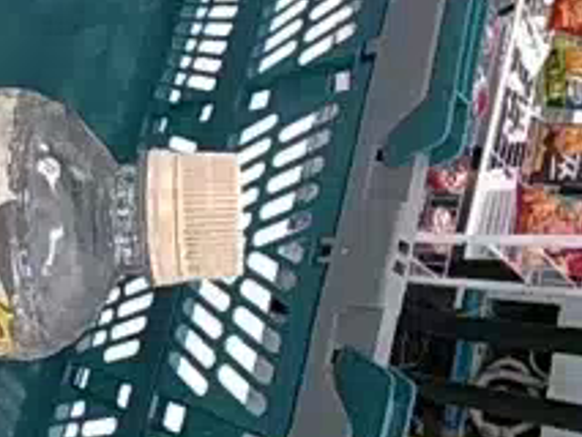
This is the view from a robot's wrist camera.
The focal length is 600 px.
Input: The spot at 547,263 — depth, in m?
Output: Around 1.174 m.
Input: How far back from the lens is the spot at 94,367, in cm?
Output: Around 33.8 cm.
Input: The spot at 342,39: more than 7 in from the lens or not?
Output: Yes.
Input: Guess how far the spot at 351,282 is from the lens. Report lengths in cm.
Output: Around 23.5 cm.
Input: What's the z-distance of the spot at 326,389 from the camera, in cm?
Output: Around 22.6 cm.
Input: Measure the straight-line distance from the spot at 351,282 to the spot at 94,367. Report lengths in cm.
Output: Around 18.5 cm.
